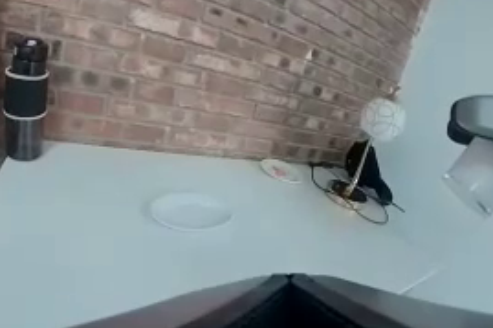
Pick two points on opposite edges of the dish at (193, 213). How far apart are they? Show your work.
Real span ≈ 17.4 cm
Edge pixels: (149, 211), (230, 211)
Span in pixels = 230 − 149 = 81 px
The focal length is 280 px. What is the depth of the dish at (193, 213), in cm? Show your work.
Distance = focal length × real span ÷ span in pixels = 280 × 17.4 ÷ 81 = 60.1 cm
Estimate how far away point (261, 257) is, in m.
0.521
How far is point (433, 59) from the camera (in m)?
1.089
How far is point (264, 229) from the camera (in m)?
0.612
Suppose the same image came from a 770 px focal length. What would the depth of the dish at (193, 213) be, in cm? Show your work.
Distance = focal length × real span ÷ span in pixels = 770 × 17.4 ÷ 81 = 165.4 cm
